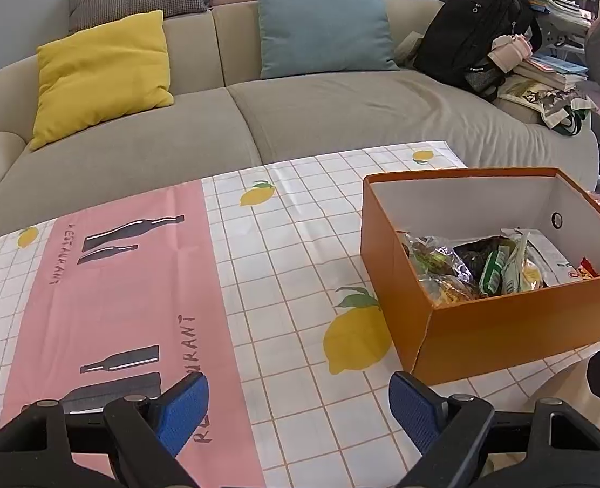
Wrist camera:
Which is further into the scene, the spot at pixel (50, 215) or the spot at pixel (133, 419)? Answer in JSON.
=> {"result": "spot at pixel (50, 215)"}
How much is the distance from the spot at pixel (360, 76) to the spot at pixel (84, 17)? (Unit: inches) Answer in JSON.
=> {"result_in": 38.5}
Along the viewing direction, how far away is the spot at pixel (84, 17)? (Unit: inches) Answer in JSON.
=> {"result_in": 43.4}
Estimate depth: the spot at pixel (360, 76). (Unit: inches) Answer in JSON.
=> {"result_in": 43.8}
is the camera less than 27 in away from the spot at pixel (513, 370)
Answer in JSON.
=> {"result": true}
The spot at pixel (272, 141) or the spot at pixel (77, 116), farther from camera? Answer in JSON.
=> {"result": "spot at pixel (77, 116)"}
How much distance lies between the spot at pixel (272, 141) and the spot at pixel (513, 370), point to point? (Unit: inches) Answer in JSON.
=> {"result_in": 26.0}
